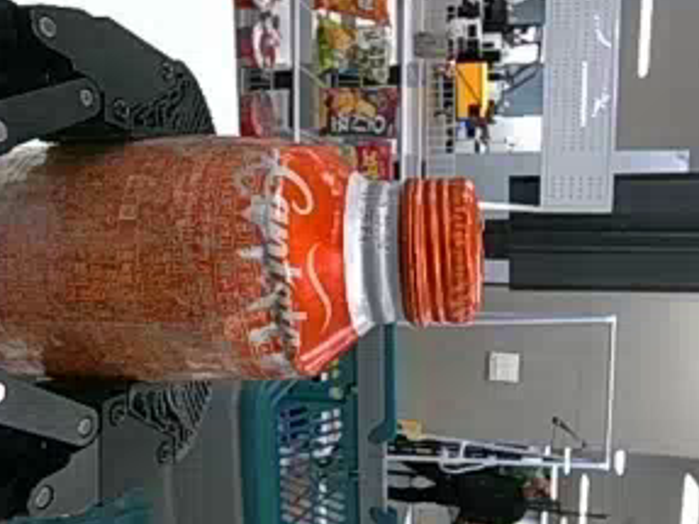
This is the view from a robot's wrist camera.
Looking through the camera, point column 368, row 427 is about 0.5 meters away.
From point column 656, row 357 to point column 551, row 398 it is 0.5 meters.
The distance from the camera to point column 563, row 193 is 1.4 meters.
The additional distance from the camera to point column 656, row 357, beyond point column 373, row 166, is 0.5 meters.
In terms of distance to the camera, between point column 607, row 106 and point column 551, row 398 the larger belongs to point column 551, row 398.
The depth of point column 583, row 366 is 2.1 meters.
